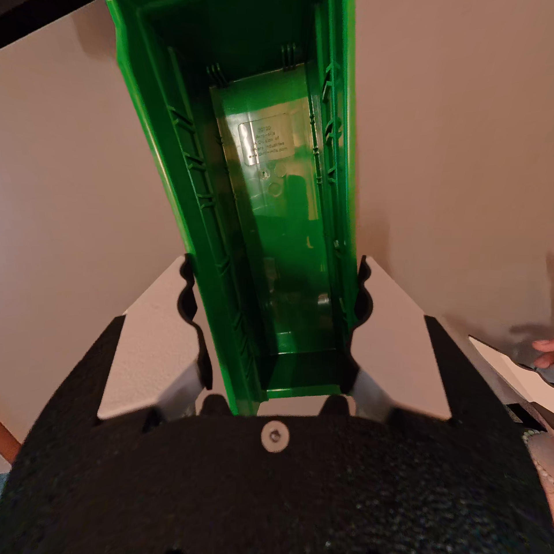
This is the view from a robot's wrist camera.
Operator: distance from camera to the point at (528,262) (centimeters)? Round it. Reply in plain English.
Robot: Relative to the camera, the point at (528,262) sits at a depth of 27 cm.
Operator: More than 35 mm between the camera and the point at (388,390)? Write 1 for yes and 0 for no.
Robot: 1
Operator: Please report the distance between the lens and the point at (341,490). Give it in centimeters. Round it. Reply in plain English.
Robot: The camera sees the point at (341,490) at a depth of 4 cm.
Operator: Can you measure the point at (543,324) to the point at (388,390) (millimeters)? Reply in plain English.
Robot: A straight line from the point at (543,324) to the point at (388,390) would be 381 mm long.
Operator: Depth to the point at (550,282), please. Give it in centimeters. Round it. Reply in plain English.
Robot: In this image, the depth of the point at (550,282) is roughly 27 cm.
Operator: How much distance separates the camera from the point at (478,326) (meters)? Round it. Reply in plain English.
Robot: The camera is separated from the point at (478,326) by 0.30 m.
